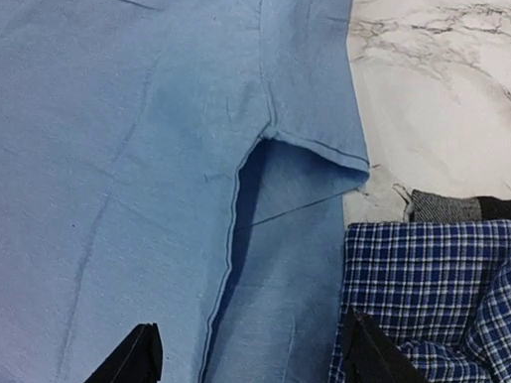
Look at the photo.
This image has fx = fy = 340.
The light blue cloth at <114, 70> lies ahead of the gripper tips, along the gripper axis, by 6.5 in.
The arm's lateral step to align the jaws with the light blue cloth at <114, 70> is 3.4 in left.
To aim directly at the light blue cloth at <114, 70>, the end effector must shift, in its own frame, up.
